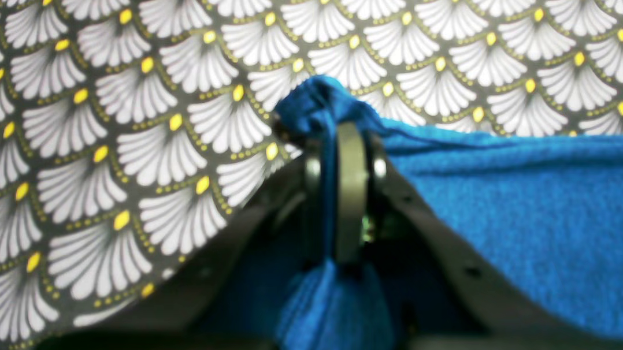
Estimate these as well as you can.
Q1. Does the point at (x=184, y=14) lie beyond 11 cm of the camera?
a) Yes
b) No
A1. a

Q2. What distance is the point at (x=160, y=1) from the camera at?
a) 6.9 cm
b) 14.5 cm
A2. b

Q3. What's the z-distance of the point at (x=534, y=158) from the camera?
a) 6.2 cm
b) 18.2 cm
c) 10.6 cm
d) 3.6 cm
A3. c

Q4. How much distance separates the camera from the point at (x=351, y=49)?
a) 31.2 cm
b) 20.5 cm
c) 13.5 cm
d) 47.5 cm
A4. c

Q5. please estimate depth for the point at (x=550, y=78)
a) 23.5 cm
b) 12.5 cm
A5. b

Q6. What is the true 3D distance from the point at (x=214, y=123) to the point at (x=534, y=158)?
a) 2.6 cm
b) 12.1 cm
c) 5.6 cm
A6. b

